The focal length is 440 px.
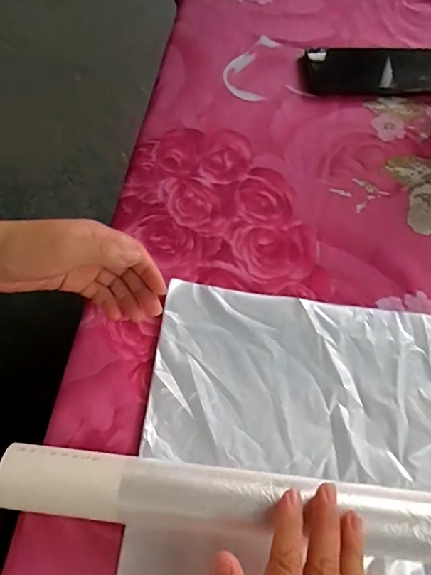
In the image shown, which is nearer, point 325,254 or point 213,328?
point 213,328

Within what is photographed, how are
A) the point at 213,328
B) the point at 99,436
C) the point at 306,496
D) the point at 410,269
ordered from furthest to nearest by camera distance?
the point at 410,269, the point at 213,328, the point at 99,436, the point at 306,496

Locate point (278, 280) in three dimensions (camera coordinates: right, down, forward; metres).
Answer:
(0.055, -0.007, 0.395)

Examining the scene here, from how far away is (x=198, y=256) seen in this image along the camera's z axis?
402 mm

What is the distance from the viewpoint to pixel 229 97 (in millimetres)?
495

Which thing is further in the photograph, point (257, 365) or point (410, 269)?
point (410, 269)

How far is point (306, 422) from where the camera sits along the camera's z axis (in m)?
0.34

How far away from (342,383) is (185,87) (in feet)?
1.18

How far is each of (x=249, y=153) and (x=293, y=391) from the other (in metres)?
0.24

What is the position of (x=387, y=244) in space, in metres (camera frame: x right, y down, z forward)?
(0.159, -0.040, 0.415)

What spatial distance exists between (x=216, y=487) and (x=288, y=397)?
0.09 meters

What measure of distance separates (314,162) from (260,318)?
7.27 inches

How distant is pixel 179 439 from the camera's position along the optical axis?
12.91 inches

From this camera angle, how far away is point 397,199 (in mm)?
440

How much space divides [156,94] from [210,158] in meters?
0.12

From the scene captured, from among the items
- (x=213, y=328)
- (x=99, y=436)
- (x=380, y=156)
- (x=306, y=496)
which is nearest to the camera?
(x=306, y=496)

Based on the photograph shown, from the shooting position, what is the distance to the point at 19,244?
0.898 feet

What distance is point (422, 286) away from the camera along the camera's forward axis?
398 mm

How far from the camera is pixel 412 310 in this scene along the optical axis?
389 millimetres

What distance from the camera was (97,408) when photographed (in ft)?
1.11

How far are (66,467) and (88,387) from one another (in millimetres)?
72

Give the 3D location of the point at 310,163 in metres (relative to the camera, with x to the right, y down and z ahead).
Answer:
(0.097, -0.128, 0.453)

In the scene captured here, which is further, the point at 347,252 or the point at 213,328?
the point at 347,252
